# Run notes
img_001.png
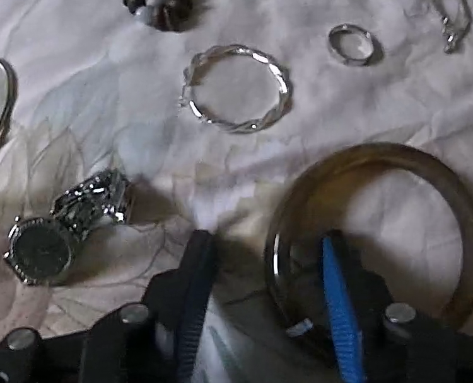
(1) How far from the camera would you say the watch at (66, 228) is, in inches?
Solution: 4.6 inches
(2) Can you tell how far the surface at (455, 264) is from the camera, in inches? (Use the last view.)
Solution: 4.5 inches
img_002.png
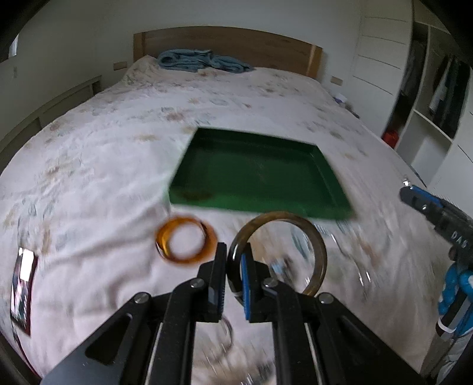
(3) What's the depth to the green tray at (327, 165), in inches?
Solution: 14.0 inches
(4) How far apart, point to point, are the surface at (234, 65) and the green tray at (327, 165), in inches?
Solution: 50.0 inches
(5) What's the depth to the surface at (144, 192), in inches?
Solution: 11.0 inches
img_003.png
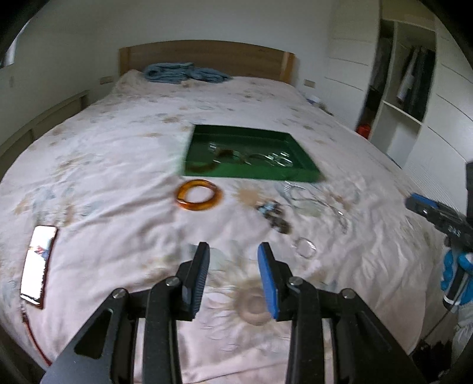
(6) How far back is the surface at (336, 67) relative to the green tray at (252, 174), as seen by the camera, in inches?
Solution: 43.3 inches
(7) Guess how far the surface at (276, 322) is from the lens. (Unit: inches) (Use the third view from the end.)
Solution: 4.3 inches
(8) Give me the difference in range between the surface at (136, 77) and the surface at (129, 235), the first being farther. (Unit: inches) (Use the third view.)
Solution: 34.9 inches
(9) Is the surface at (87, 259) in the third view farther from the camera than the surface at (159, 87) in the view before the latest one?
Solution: No
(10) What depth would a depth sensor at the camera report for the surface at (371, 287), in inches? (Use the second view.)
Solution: 7.8 inches
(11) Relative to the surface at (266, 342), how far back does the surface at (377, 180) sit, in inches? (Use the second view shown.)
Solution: 9.8 inches
